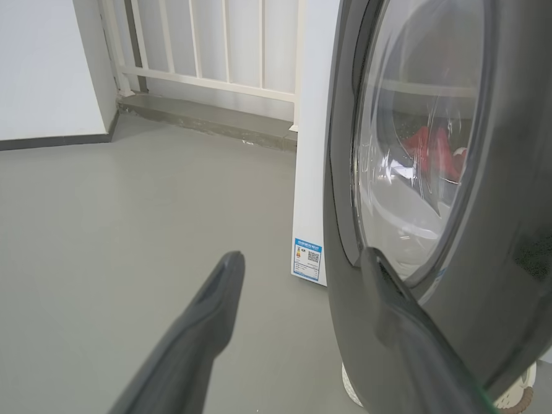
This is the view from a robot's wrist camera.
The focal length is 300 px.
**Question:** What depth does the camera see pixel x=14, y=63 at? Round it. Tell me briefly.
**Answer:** About 109 centimeters.

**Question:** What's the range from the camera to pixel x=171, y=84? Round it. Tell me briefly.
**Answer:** Estimated at 148 centimeters.

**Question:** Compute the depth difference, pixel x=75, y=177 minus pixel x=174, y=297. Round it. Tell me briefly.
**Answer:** I'd say 44 centimeters.

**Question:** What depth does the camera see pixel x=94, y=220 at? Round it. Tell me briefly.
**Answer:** Depth: 92 centimeters.

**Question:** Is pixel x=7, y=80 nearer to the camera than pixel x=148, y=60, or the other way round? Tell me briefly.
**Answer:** Going with pixel x=7, y=80.

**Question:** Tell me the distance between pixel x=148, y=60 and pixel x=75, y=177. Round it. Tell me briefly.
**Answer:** That's roughly 60 centimeters.

